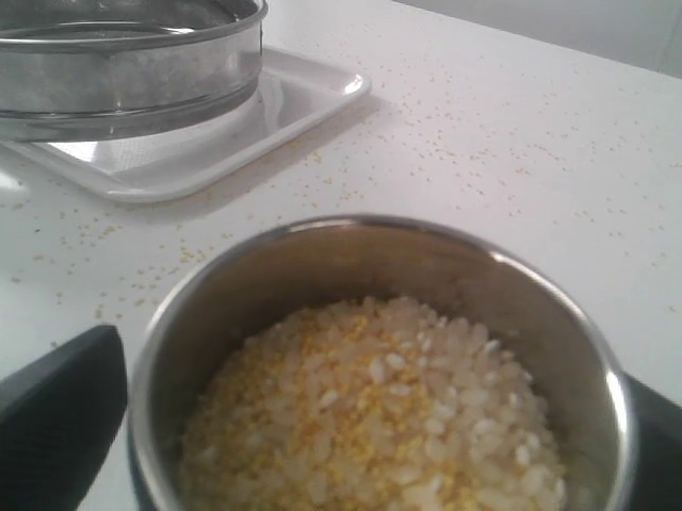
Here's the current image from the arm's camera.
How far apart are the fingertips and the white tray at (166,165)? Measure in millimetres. About 180 mm
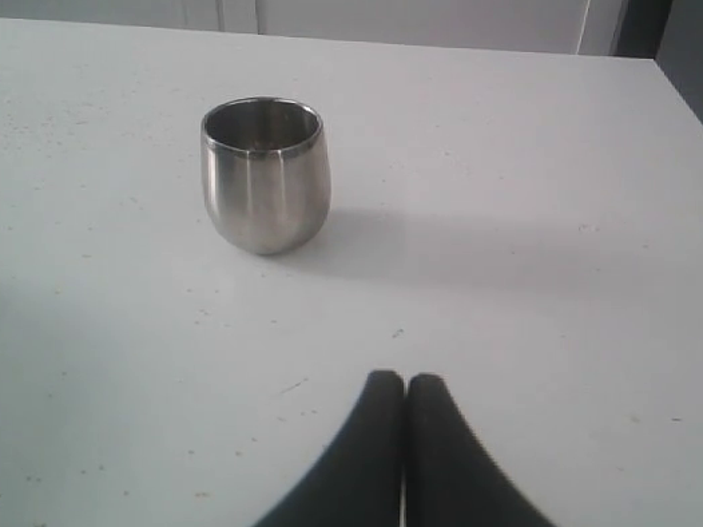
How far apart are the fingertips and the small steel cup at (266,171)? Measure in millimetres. About 255 mm
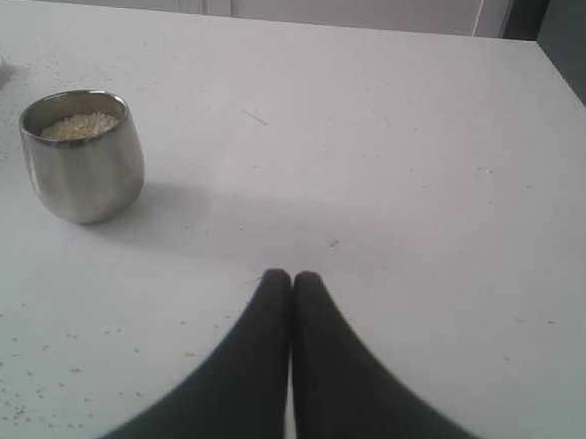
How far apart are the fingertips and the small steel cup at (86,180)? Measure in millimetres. About 244 mm
